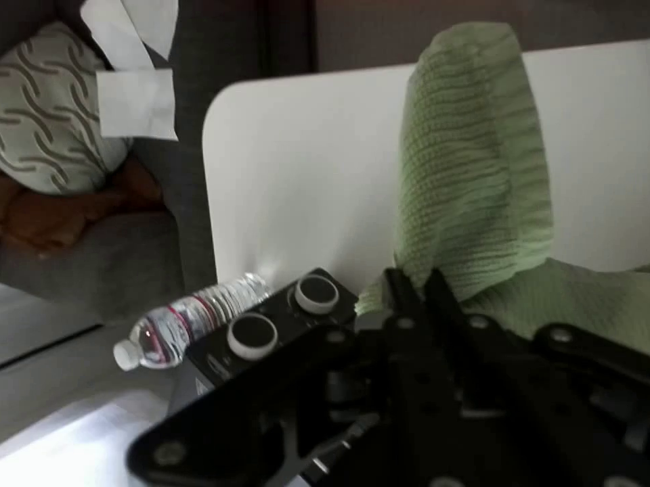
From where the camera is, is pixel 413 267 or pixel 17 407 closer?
pixel 413 267

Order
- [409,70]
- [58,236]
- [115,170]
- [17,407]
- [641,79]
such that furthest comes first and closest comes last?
[17,407] > [115,170] > [58,236] > [409,70] > [641,79]

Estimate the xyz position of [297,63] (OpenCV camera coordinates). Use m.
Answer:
(-0.076, -0.498, 1.378)

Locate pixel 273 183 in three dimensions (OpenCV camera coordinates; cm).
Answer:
(-6.2, -7.3, 60.8)

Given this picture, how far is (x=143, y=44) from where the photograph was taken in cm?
117.3

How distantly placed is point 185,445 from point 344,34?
1.464 m

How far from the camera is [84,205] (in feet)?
4.147

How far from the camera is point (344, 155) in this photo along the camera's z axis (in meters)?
0.532

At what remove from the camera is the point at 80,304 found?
122.4 cm

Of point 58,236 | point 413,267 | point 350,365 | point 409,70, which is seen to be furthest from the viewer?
point 58,236

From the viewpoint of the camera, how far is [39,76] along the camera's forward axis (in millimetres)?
1266

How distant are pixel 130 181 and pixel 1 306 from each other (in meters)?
0.760

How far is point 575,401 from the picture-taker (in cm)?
9.1

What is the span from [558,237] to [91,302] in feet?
3.620

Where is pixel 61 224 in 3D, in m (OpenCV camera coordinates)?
(-0.647, -0.047, 1.225)

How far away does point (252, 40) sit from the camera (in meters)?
1.212

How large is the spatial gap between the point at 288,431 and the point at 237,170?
0.565 meters

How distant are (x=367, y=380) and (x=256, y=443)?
0.041 m

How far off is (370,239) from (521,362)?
1.417 feet

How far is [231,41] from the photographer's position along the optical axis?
1.173 metres

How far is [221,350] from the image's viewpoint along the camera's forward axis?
44.6cm

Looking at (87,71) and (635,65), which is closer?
(635,65)

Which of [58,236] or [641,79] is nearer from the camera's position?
[641,79]
